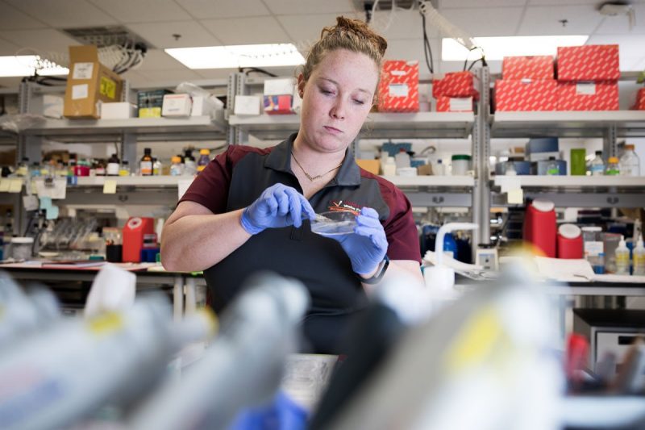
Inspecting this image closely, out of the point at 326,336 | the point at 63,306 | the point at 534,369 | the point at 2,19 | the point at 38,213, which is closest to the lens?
the point at 534,369

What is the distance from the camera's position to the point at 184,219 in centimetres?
132

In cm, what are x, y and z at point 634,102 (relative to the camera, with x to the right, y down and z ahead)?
(203, -73, 324)

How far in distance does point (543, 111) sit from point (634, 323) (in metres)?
1.41

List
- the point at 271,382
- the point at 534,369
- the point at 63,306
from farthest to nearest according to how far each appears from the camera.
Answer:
the point at 63,306 → the point at 271,382 → the point at 534,369

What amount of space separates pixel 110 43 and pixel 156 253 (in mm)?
3096

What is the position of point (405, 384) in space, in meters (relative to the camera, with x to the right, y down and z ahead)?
(0.04, 0.08, 0.24)

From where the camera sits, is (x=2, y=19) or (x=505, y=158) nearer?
(x=505, y=158)

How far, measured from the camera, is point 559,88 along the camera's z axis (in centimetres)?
310

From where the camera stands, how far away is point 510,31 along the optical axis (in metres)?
4.82

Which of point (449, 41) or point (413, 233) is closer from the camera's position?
point (413, 233)

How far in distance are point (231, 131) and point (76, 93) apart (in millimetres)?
1099

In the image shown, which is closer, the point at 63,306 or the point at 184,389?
the point at 184,389

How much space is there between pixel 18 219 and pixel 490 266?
3372 millimetres

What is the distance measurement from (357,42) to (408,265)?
646 millimetres

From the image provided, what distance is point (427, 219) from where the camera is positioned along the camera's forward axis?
13.9 ft

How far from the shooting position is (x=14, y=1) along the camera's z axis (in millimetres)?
4434

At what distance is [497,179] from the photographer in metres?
3.03

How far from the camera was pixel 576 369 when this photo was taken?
1.41 ft

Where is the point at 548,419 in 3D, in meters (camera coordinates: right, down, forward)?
(0.11, 0.10, 0.25)

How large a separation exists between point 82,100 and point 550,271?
320cm

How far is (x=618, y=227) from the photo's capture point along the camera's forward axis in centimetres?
325

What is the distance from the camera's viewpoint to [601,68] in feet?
9.95
